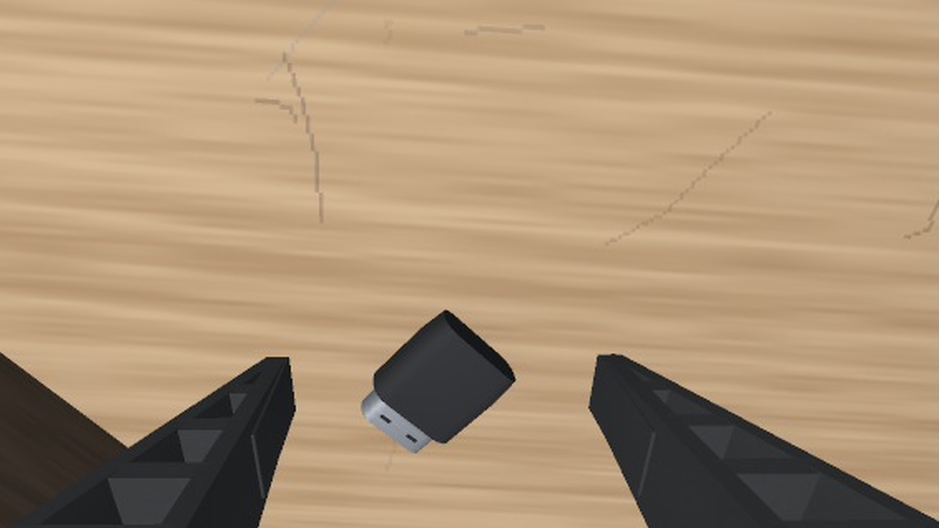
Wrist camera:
From where this photo was taken, how far away is the plug? A rough figure will do. Reply in plain English.
Its depth is about 103 millimeters.
From where this photo was taken, how far away is pixel (68,2)? A rough figure will do. Reply in plain English.
Its depth is about 83 millimeters.
Alignment to pixel (68,2), two components please: lateral and vertical. A rough figure will do. Reply in plain English.
About 62 millimeters left and 68 millimeters up.
